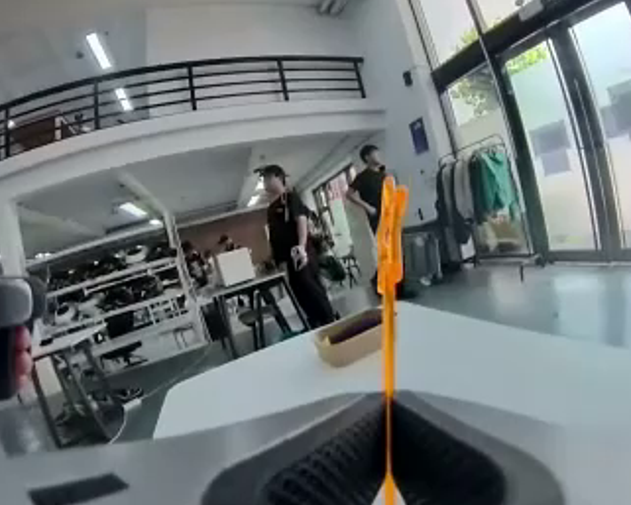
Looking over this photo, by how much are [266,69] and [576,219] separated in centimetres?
467.3

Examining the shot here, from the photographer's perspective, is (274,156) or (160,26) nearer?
(160,26)

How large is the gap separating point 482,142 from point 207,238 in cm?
671.6

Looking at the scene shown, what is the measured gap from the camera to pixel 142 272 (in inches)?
148.75

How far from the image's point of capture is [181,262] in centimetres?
376.2

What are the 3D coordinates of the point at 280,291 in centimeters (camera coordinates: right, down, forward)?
(-32.0, 35.0, 269.1)

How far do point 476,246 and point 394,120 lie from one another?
7.679 ft

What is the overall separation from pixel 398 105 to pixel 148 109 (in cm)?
360.9

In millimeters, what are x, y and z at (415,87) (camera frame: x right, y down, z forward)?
(1314, -2326, 3640)

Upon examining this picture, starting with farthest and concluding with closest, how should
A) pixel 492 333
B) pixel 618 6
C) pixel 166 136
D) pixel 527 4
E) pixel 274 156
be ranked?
pixel 274 156 → pixel 166 136 → pixel 527 4 → pixel 618 6 → pixel 492 333

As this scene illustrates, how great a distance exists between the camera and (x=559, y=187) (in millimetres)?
2419

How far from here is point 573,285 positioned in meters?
2.04

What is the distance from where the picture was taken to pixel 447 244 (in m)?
3.76

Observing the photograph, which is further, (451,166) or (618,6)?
(451,166)

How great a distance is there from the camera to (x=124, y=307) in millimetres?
3599

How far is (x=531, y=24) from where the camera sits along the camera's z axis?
6.695 ft

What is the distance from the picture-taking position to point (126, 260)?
11.993 feet

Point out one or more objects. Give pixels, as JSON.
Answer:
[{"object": "thin orange star stick", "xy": [388, 395]}]
